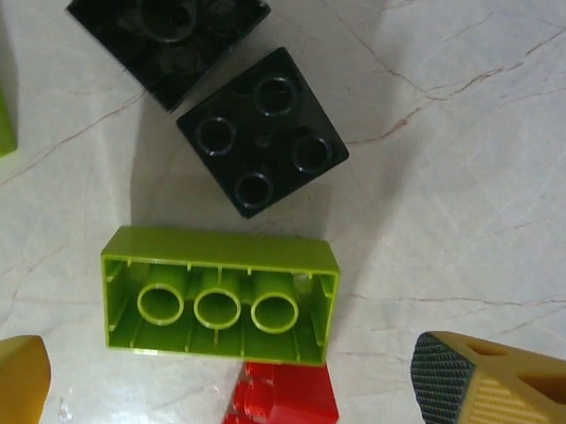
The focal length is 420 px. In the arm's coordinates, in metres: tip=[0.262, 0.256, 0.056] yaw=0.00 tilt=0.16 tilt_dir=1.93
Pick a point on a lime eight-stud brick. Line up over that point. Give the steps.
Lime eight-stud brick: at (252, 298)
Going straight down, the gripper lands at: (235, 300)
Offset right in the image ≈ 0.004 m
Offset up in the image ≈ 0.000 m
Image right, in the arm's axes = (cos(yaw), sin(yaw)) = (cos(0.00), sin(0.00)) = (1.000, 0.000)
Image up, in the arm's axes = (-sin(yaw), cos(yaw)) = (0.000, 1.000)
Move = offset right · image right + offset up · image up = 0.004 · (1.000, 0.000) + 0.000 · (0.000, 1.000) = (0.004, 0.000) m
New position = tip + move = (0.262, 0.256) + (0.004, 0.000) = (0.266, 0.256) m
Length of the move = √(0.004² + 0.000²) = 0.004 m
Lined up before the move (within 0.02 m)? 0.004 < 0.02, so yes
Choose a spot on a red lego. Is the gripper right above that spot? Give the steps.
Red lego: at (285, 409)
Going straight down, the gripper lands at: (235, 300)
Offset right in the image ≈ 0.014 m
Offset up in the image ≈ -0.030 m
Image right, in the arm's axes = (cos(yaw), sin(yaw)) = (cos(0.00), sin(0.00)) = (1.000, 0.000)
Image up, in the arm's axes = (-sin(yaw), cos(yaw)) = (0.000, 1.000)
Move = offset right · image right + offset up · image up = 0.014 · (1.000, 0.000) + (-0.030) · (0.000, 1.000) = (0.014, -0.030) m
New position = tip + move = (0.262, 0.256) + (0.014, -0.030) = (0.276, 0.226) m
Length of the move = √(0.014² + (-0.030)²) = 0.033 m
Lined up (within 0.02 m)? 0.033 ≥ 0.02, so no
